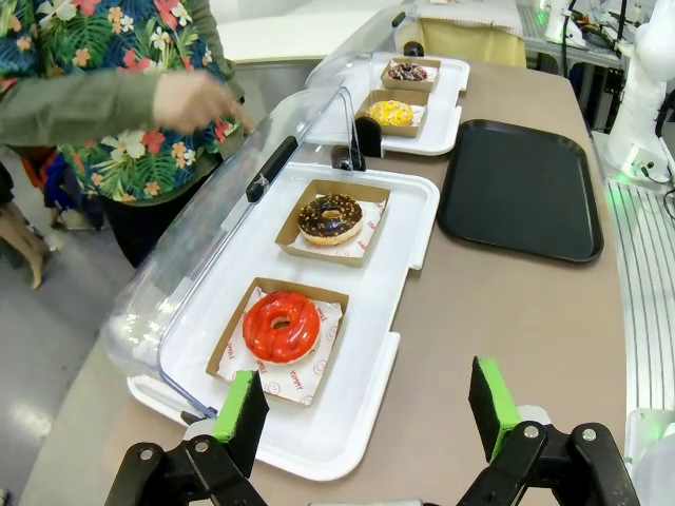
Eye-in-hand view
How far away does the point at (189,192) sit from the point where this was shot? About 0.740 meters from the camera.
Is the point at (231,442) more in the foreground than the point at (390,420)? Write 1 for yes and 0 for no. 1
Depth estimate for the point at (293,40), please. Around 1.227 meters.
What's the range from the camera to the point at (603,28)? Its depth is about 1.445 meters.
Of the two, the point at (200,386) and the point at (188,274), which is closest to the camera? It's the point at (188,274).
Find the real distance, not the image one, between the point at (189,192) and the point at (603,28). Straight line: 2.208 meters.
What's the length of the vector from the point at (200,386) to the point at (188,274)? It's about 0.201 meters.
